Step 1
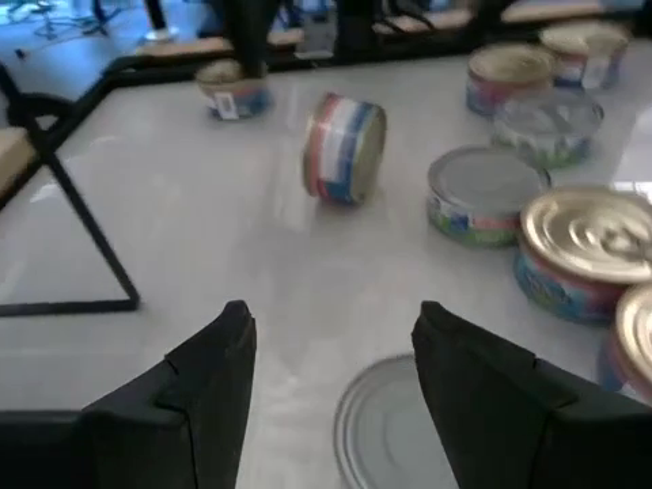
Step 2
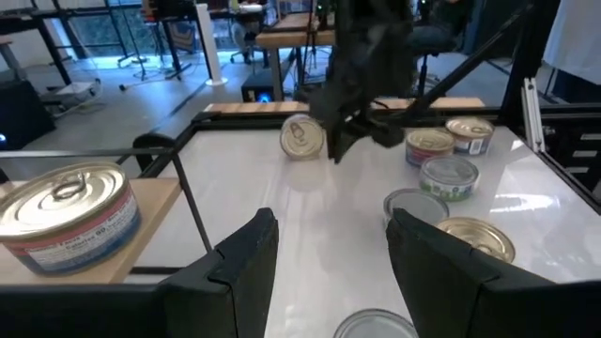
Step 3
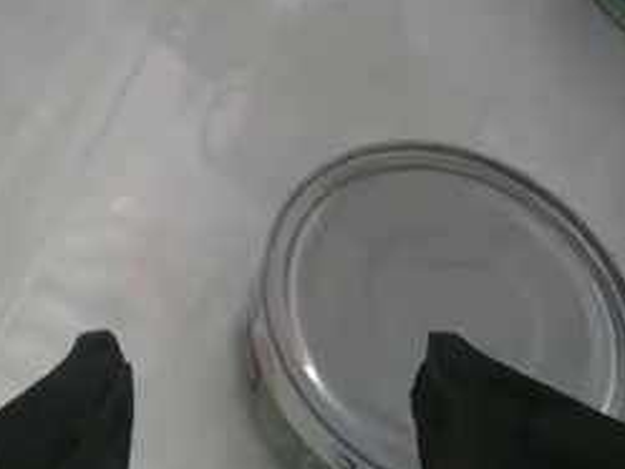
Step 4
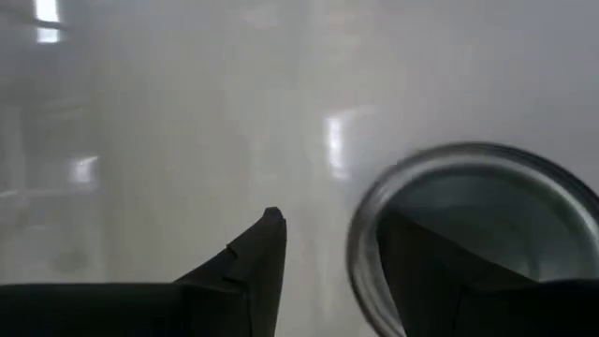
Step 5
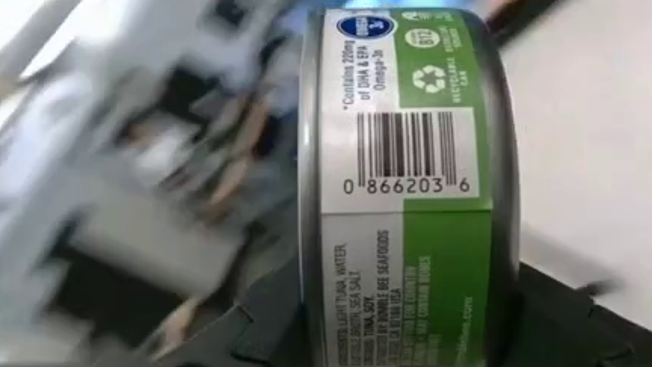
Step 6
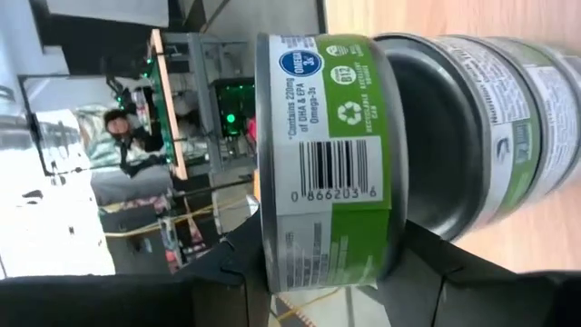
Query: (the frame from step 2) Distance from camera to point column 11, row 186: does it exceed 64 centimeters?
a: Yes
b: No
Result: b: No
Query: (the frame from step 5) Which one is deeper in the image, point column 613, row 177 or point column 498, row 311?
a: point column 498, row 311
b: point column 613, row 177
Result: b: point column 613, row 177
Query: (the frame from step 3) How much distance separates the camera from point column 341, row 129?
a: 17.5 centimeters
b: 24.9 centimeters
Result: b: 24.9 centimeters
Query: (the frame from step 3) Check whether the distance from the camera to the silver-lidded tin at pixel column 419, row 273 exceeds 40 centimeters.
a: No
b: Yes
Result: a: No
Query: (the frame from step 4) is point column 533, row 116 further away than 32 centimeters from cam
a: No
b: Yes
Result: a: No
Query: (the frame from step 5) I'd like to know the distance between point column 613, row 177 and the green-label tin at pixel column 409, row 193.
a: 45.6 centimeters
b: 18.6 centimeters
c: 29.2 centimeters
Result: a: 45.6 centimeters
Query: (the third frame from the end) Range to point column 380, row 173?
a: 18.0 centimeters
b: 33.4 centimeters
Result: a: 18.0 centimeters
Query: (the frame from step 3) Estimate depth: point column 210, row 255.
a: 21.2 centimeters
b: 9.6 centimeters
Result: a: 21.2 centimeters
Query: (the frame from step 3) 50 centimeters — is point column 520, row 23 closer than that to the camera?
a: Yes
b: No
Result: a: Yes
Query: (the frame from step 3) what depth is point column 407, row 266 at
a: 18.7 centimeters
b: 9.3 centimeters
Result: a: 18.7 centimeters
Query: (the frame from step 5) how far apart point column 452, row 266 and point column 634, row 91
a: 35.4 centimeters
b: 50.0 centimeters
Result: b: 50.0 centimeters
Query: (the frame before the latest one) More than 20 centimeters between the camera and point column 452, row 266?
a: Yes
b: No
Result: b: No
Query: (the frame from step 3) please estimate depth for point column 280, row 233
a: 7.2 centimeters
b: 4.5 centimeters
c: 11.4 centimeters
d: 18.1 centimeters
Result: d: 18.1 centimeters
